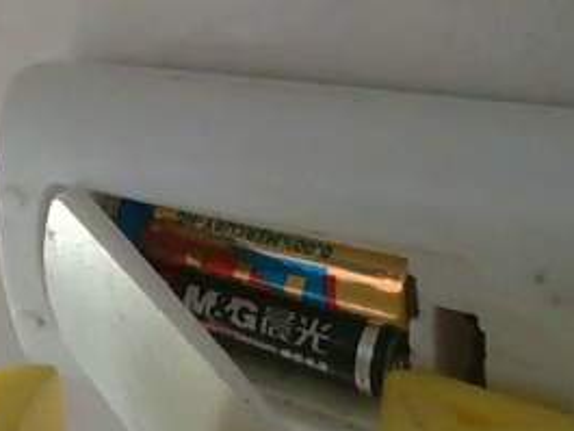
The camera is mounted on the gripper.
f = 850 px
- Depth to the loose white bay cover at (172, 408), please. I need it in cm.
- 10.0 centimetres from the camera.
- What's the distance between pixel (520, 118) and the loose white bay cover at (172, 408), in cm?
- Roughly 5.0 centimetres in a straight line.
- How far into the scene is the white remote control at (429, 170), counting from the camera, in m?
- Maybe 0.088 metres.
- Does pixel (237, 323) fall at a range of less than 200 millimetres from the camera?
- yep
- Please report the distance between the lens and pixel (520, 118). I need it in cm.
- Roughly 8.7 centimetres from the viewpoint.
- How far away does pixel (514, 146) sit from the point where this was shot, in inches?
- Its depth is about 3.3 inches.
